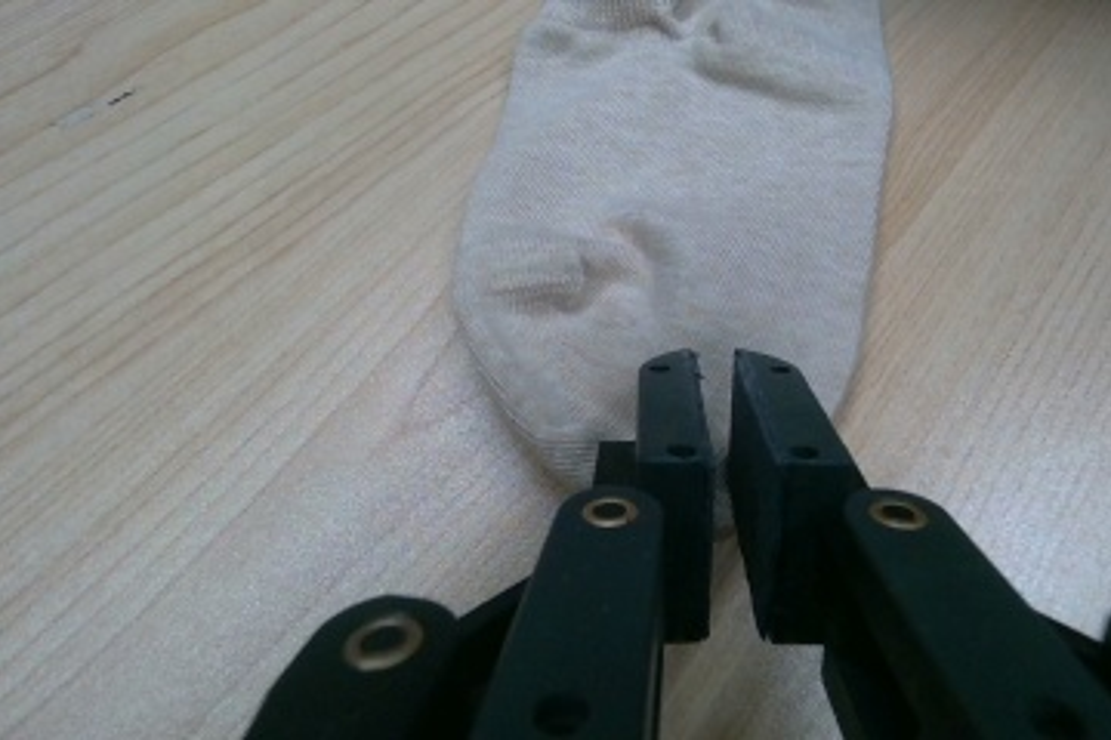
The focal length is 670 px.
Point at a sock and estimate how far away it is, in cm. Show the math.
Pixel: (668, 232)
Opposite edges: (461, 243), (871, 243)
Span in the image = 871 - 461 = 410 px
True span ≈ 7.8 cm
Distance = focal length × true span / span in the image = 670 × 7.8 / 410 = 12.7 cm
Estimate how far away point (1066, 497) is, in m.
0.115
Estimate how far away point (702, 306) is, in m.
0.114
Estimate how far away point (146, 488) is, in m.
0.111
